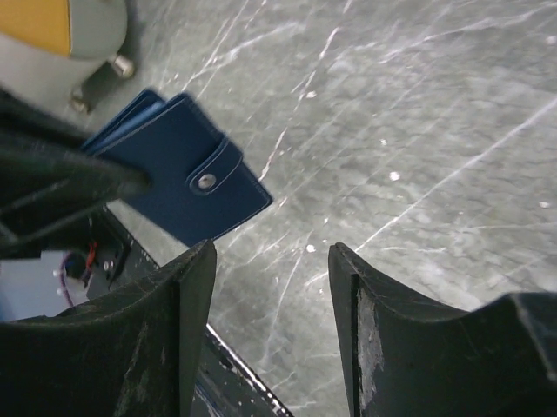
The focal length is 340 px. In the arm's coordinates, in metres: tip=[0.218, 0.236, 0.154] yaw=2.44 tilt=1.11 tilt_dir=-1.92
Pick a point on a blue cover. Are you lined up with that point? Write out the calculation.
Blue cover: at (163, 138)
Going straight down, the gripper lands at: (385, 245)
Gap right in the image ≈ -0.075 m
Gap up in the image ≈ 0.059 m
Image right, in the arm's axes = (cos(yaw), sin(yaw)) = (cos(2.44), sin(2.44)) = (-0.764, 0.645)
Image up, in the arm's axes = (-sin(yaw), cos(yaw)) = (-0.645, -0.764)
Move = gap right × image right + gap up × image up = -0.075 × (-0.764, 0.645) + 0.059 × (-0.645, -0.764) = (0.019, -0.093) m
New position = tip + move = (0.218, 0.236) + (0.019, -0.093) = (0.237, 0.143) m
Length of the move = √(0.019² + (-0.093)²) = 0.095 m
Lined up (within 0.02 m)? 0.095 ≥ 0.02, so no
